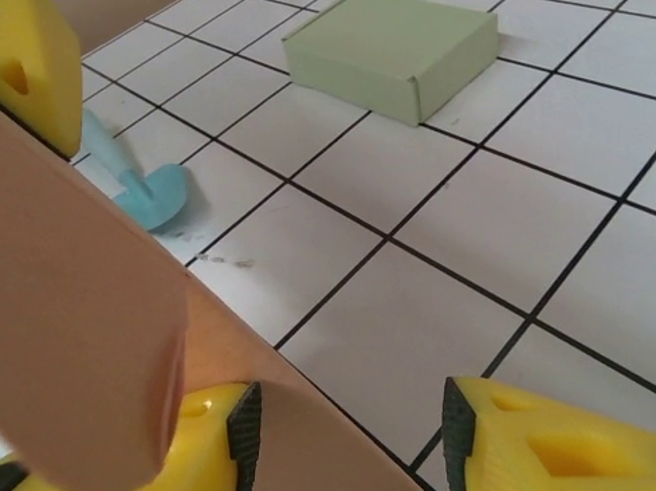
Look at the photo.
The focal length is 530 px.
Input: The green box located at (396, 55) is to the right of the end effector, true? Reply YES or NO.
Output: YES
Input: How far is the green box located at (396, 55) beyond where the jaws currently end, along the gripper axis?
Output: around 13.6 in
